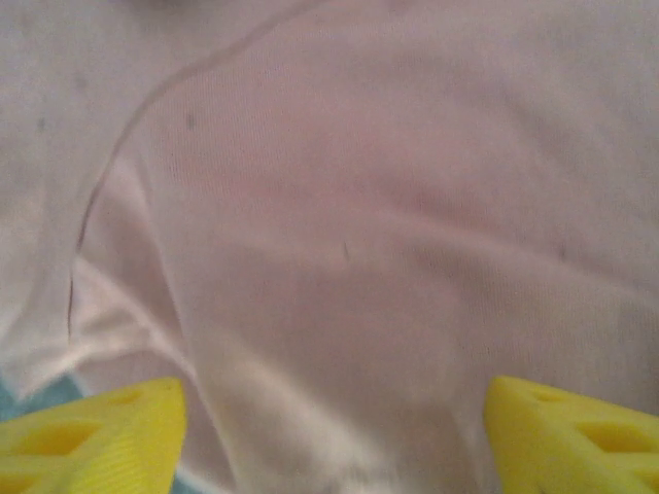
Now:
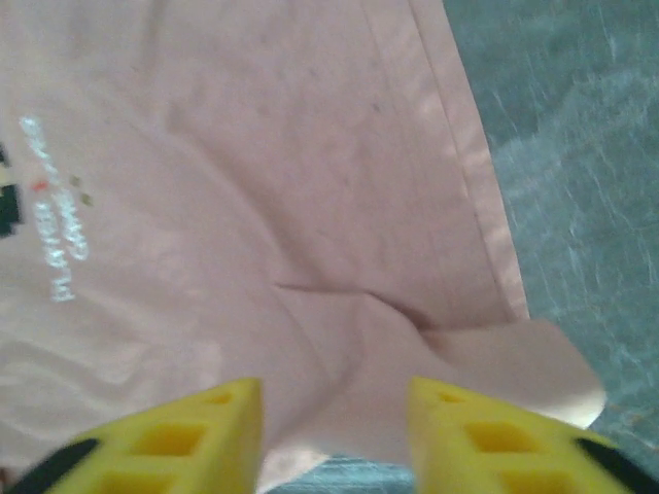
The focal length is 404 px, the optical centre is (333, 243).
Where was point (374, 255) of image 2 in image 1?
out of view
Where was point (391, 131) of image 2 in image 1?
out of view
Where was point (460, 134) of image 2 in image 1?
out of view
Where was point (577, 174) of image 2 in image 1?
out of view
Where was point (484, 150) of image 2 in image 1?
out of view
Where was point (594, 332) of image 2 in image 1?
out of view
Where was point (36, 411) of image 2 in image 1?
out of view
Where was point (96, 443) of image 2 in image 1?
on the gripper
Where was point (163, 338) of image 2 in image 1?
[314, 459]
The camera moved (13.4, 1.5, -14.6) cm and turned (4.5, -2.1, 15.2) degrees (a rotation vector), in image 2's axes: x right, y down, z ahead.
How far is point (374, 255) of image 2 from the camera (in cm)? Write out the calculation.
In image 1: out of view, so can't triangulate
Depth by eye ≈ 23.9 cm
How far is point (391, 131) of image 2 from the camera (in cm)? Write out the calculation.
In image 1: out of view, so can't triangulate
Depth by eye ≈ 24.0 cm
